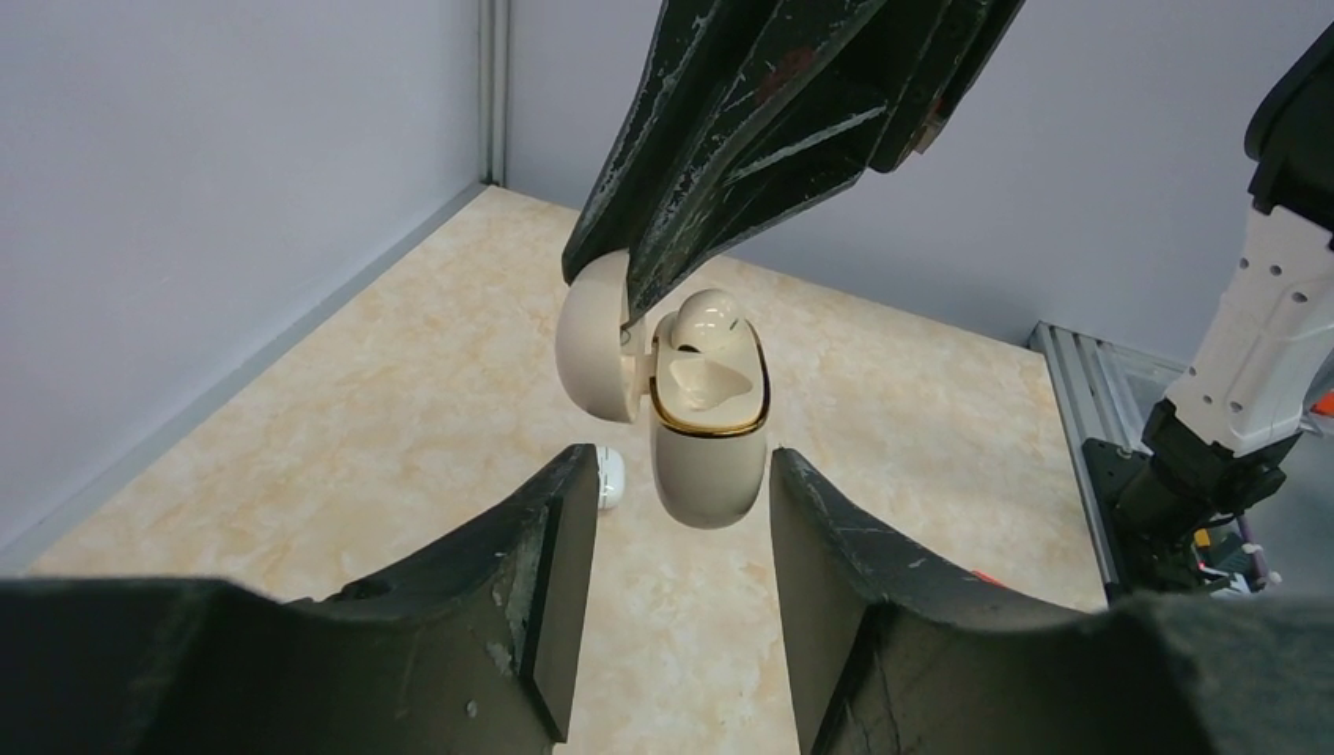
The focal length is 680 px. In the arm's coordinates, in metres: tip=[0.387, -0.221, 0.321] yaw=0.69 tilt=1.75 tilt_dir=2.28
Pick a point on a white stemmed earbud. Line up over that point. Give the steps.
White stemmed earbud: at (710, 326)
Spot straight below the gripper: (678, 465)
Offset right in the picture ≈ 0.002 m
Offset up in the picture ≈ 0.007 m
Picture right, in the arm's axes = (cos(yaw), sin(yaw)) = (cos(0.69), sin(0.69)) = (0.771, 0.637)
Picture up, in the arm's axes = (-sin(yaw), cos(yaw)) = (-0.637, 0.771)
Move = offset right × picture right + offset up × picture up = 0.002 × (0.771, 0.637) + 0.007 × (-0.637, 0.771) = (-0.003, 0.007) m
Goal = tip + move = (0.387, -0.221) + (-0.003, 0.007) = (0.384, -0.214) m
Length of the move = √((-0.003)² + 0.007²) = 0.008 m
Lined up before the move (within 0.02 m)? 0.008 < 0.02, so yes
